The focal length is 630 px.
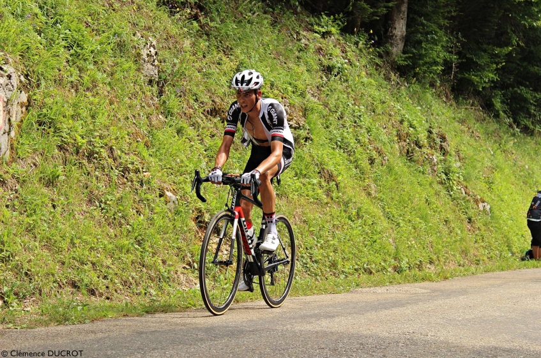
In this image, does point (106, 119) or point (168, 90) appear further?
point (168, 90)

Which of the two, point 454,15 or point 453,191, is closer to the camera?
point 453,191

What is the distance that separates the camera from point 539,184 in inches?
963

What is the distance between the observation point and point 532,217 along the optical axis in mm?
16766

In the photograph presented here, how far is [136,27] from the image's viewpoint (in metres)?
11.5

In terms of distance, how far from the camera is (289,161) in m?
7.45

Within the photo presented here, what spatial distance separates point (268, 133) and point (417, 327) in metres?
2.62

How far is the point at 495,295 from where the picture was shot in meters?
8.53

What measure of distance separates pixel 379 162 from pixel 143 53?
7072 mm

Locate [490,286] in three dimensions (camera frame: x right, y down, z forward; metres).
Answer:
(3.58, 1.74, 10.16)

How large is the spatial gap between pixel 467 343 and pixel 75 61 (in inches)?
280

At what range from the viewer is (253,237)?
684 centimetres

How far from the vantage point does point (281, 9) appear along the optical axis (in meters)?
17.0

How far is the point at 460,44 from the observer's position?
76.6ft

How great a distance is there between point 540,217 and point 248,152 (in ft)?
30.1

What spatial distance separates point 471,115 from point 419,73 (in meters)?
3.99

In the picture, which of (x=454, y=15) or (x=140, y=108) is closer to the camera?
(x=140, y=108)

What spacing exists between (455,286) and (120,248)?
5627mm

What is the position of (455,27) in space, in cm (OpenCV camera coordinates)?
(701, -573, 2367)

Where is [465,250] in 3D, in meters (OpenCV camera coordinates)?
(4.95, 1.82, 15.88)

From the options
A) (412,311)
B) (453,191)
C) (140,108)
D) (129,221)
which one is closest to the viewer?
(412,311)

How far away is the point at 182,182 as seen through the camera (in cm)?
970

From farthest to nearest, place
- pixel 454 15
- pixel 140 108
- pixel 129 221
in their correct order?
pixel 454 15 → pixel 140 108 → pixel 129 221
